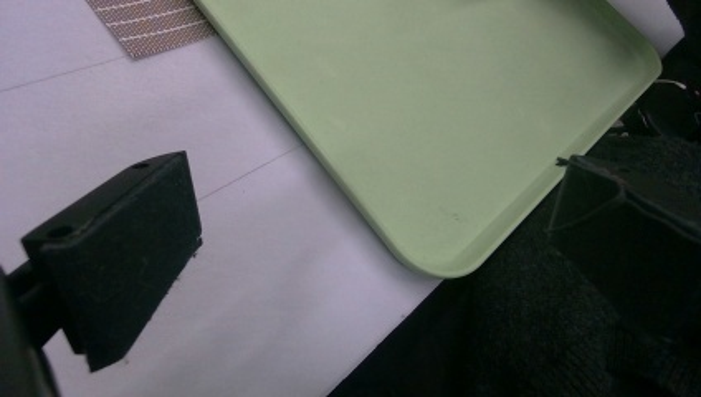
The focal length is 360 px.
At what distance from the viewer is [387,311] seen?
17.7 cm

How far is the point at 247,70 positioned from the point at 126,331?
0.180m

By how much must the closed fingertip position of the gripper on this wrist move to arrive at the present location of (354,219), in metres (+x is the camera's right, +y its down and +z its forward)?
(-0.003, 0.016, 0.086)

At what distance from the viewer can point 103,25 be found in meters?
0.194

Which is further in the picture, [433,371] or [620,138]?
[620,138]

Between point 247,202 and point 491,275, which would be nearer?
point 247,202

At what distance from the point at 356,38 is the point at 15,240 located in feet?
0.704

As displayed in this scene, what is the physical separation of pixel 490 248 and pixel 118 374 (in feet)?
0.595

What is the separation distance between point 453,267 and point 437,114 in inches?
4.13

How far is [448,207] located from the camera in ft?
0.697

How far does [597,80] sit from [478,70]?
0.440 ft

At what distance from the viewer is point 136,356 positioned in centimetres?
13.8

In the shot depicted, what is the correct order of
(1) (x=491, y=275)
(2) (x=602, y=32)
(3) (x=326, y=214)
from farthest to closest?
1. (2) (x=602, y=32)
2. (1) (x=491, y=275)
3. (3) (x=326, y=214)

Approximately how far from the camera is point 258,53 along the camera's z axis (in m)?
0.216

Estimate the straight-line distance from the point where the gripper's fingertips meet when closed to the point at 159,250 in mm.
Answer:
58

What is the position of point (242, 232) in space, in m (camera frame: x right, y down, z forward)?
(-0.052, 0.016, 0.171)

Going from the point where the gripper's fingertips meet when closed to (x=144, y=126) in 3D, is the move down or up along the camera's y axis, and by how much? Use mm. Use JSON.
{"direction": "up", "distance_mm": 31}

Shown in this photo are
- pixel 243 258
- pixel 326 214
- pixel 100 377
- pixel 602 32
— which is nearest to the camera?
pixel 100 377

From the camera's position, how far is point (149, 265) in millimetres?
71

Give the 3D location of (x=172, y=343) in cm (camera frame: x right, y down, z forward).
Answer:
(-7.2, 5.8, 14.4)

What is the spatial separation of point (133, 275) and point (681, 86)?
4.056 ft

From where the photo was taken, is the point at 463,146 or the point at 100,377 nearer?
the point at 100,377

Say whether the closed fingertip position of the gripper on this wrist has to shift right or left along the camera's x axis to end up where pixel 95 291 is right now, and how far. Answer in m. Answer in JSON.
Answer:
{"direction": "left", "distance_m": 0.046}

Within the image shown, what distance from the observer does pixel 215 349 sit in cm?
14.7

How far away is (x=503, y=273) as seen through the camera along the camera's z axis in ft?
0.803

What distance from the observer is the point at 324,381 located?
0.155m

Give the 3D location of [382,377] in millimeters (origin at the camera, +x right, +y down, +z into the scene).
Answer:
(18, 100, 199)
